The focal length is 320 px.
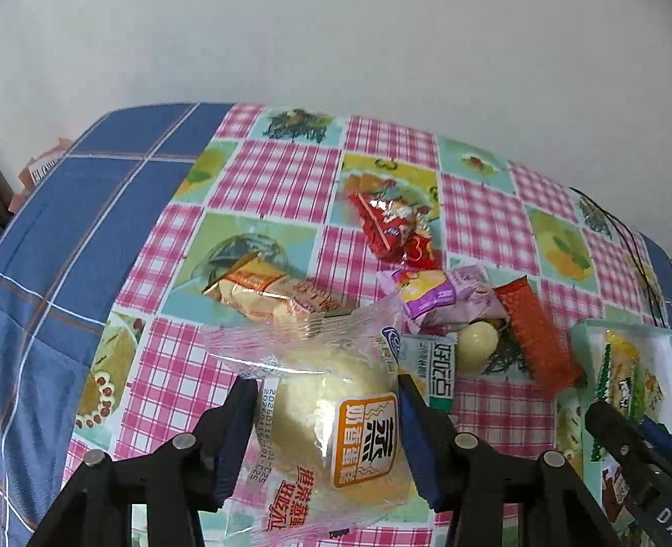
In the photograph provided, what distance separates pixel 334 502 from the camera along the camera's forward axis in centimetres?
8.4

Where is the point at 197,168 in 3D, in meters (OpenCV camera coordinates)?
(-0.160, -0.126, 0.330)

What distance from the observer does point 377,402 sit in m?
0.092

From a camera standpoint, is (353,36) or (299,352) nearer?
(299,352)

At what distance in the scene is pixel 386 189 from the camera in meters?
0.333

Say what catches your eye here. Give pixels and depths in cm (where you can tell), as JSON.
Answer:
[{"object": "clear-wrapped steamed cake", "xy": [339, 420]}, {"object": "round jelly", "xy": [477, 344], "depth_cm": 21.7}]

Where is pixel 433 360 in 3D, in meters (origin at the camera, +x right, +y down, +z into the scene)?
(0.071, 0.062, 0.213)

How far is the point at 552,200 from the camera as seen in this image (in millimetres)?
383

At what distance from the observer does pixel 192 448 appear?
0.210ft

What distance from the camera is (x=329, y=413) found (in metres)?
0.089

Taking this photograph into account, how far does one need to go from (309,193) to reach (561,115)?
39.7 cm

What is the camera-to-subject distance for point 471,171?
1.237 feet

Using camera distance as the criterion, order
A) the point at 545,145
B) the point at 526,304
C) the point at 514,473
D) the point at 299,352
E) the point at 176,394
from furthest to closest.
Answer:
the point at 545,145, the point at 526,304, the point at 176,394, the point at 299,352, the point at 514,473

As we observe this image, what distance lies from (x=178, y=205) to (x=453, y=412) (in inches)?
12.74

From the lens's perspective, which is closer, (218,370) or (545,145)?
(218,370)

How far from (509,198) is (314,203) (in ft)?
0.845

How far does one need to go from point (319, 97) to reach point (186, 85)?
21.6 cm

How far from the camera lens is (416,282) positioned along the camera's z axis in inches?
9.39
